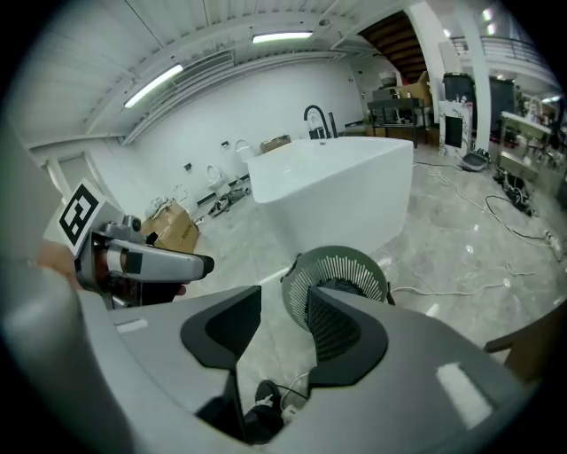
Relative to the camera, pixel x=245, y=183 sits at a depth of 307.9 centimetres.
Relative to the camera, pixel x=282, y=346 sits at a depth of 48.9 centimetres.
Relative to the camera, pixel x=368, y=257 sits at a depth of 40.5 centimetres.
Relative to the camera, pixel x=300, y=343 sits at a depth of 47.8 centimetres.
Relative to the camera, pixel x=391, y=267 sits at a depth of 58.7 centimetres.
